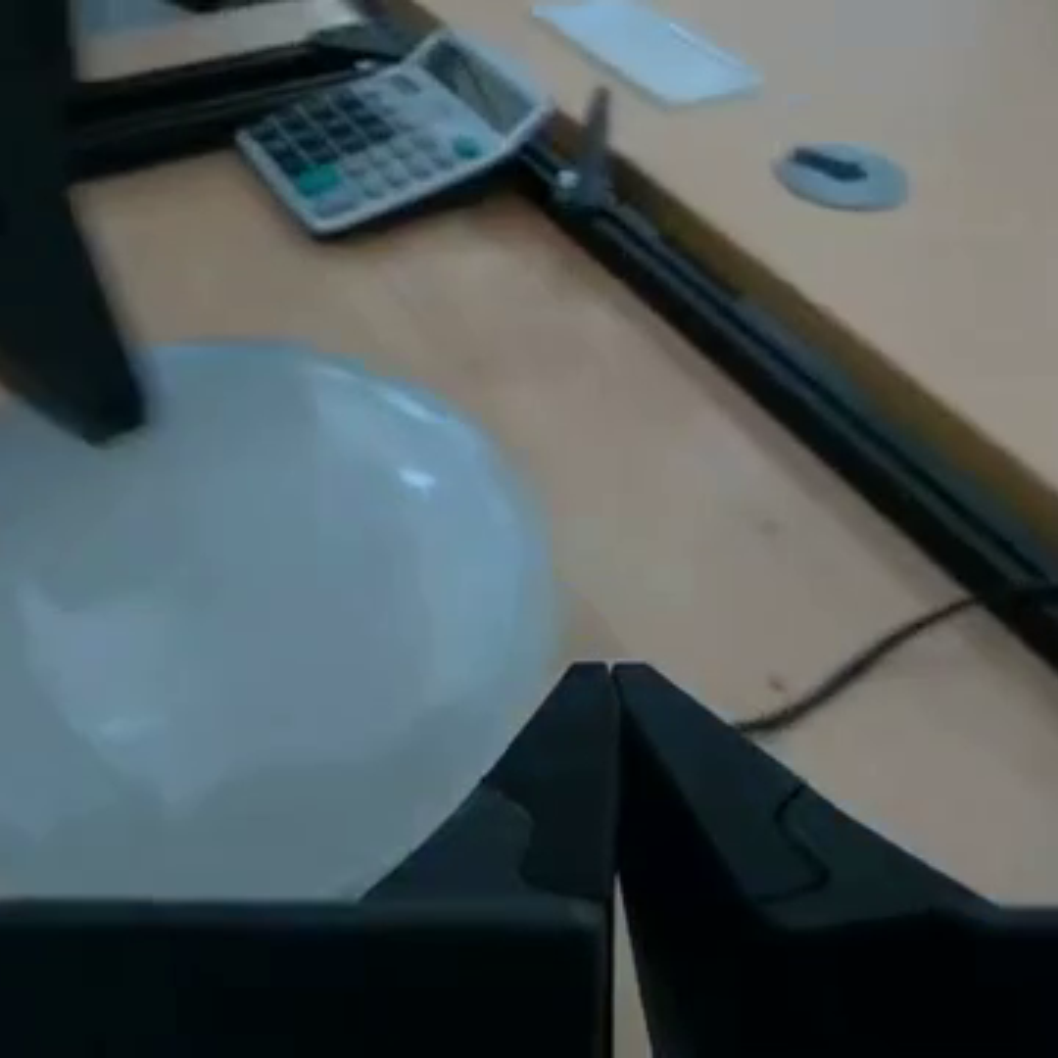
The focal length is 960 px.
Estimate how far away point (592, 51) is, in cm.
63.7
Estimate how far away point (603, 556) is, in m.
0.35
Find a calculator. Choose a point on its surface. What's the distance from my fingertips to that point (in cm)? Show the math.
Where the fingertips would meet: at (610, 696), depth ≈ 10.9 cm
Calculator: at (398, 133), depth ≈ 51.2 cm
Forward = object depth - fingertip depth = 51.2 - 10.9 = 40.3 cm
Right of the fingertips ≈ -7.4 cm
Down from the fingertips ≈ -23.2 cm
Straight-line distance = √(forward² + right² + down²) = √(40.3² + (-7.4)² + (-23.2)²) = 47.1 cm
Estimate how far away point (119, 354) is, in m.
0.15
